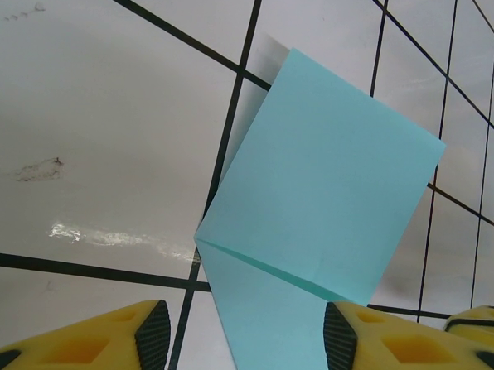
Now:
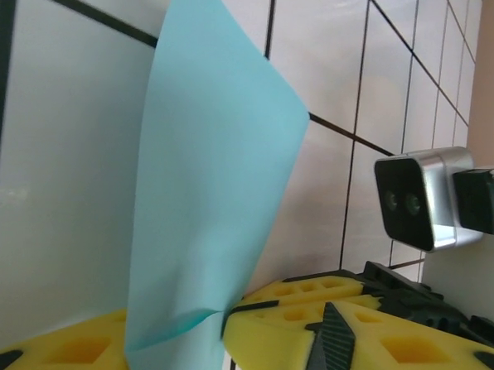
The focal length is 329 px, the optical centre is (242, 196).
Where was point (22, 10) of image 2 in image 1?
[243, 89]
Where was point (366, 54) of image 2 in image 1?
[445, 121]
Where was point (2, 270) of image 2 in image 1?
[214, 230]
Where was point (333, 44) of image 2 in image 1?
[417, 113]
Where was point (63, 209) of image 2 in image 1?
[245, 202]
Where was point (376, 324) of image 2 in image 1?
on the gripper
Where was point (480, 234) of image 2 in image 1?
out of view
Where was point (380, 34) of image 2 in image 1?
[457, 106]
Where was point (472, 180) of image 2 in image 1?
moved
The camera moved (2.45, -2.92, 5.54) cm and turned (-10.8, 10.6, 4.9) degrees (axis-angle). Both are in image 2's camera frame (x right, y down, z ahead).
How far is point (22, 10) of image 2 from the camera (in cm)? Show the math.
Match in image 1: (243, 89)
Lens distortion: small
Corrected for the turn = (243, 89) rotated by (10.8, -10.6, -4.9) degrees = (166, 15)
Shift in x = 166 − 22 = 144 px
Pixels from centre = 166 − 242 = -76 px
Depth = (focal length × move right − pixels from centre × move ahead) ÷ shift = (329 × 2.45 − (-76) × 5.54) ÷ 144 = (806.05 − (-421.04)) ÷ 144 = 1227.09 ÷ 144 = 8.5 cm
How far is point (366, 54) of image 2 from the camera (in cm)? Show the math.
Match in image 1: (445, 121)
Lens distortion: small
Corrected for the turn = (445, 121) rotated by (10.8, -10.6, -4.9) degrees = (369, 48)
Shift in y = 48 − 54 = -6 px, too small to triangulate
Estimated depth ≈ 23.1 cm
